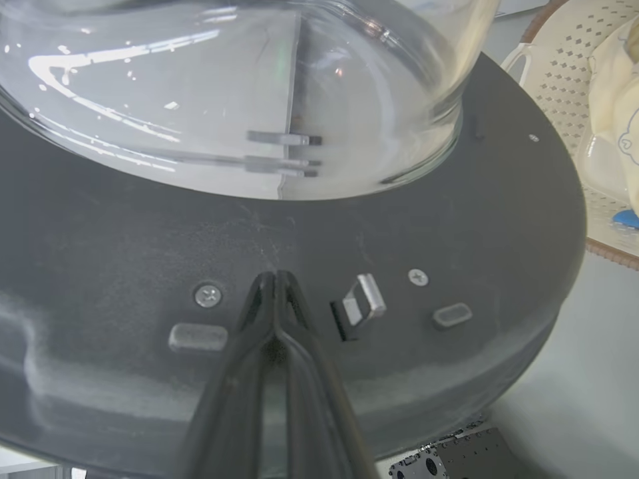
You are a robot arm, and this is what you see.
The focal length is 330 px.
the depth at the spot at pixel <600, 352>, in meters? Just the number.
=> 0.453
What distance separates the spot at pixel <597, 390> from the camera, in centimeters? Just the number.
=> 45.2
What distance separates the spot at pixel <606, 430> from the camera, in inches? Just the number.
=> 17.3
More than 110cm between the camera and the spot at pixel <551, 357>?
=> no
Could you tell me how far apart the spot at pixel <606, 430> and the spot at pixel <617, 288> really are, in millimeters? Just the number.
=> 178
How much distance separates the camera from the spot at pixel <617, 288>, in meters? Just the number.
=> 0.440
